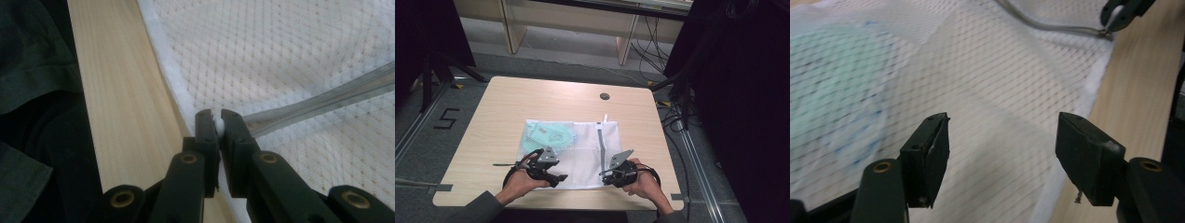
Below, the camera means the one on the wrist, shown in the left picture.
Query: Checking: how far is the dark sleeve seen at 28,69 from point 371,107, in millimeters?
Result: Around 295mm
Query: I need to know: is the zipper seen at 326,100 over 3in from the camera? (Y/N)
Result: Y
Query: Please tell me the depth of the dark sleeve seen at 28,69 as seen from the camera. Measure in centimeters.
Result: Around 20.4cm
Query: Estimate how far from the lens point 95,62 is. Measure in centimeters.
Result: Around 15.9cm
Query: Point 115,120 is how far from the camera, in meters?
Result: Around 0.147m
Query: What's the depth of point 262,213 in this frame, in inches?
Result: Around 2.4in
